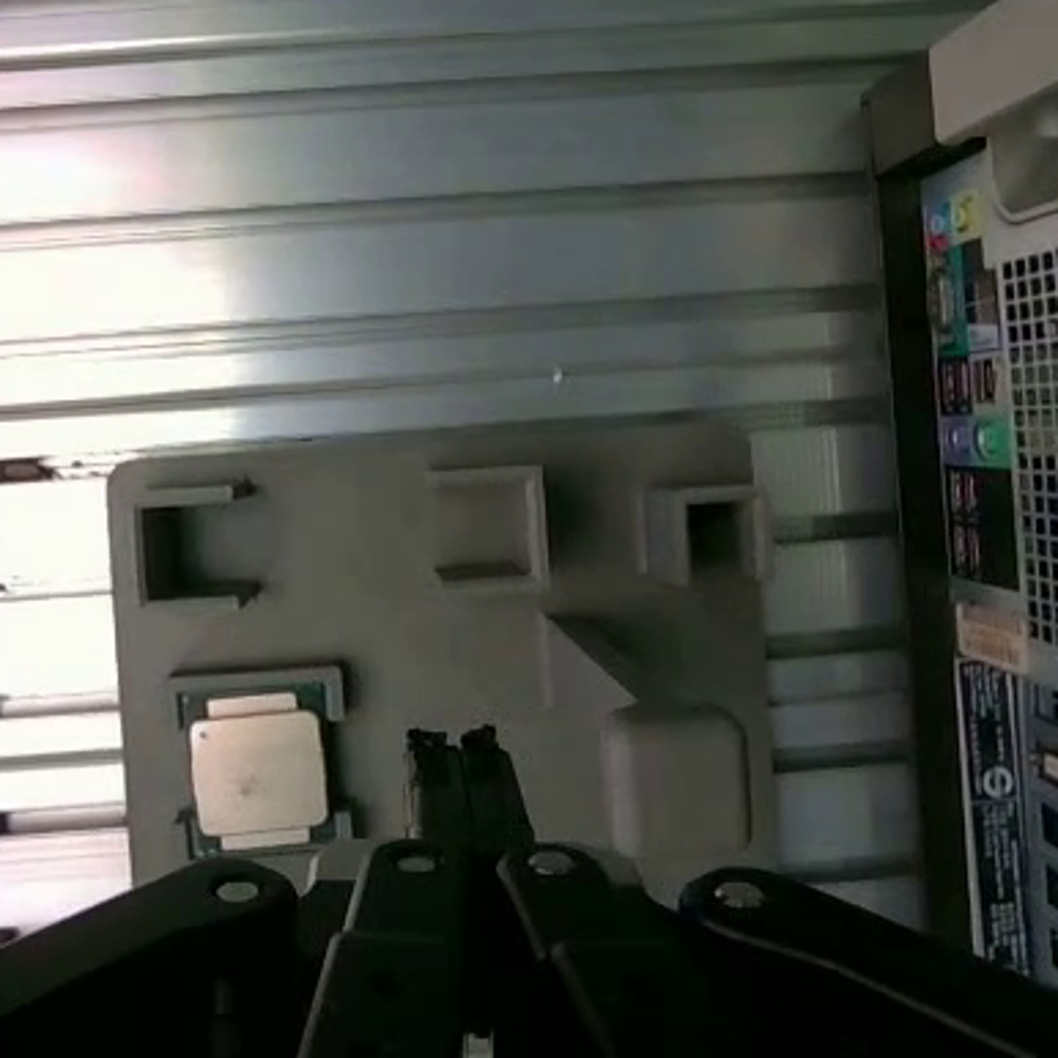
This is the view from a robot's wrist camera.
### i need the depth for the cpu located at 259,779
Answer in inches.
Looks like 13.7 inches.

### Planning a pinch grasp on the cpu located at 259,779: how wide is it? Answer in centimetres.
My estimate is 4.3 centimetres.

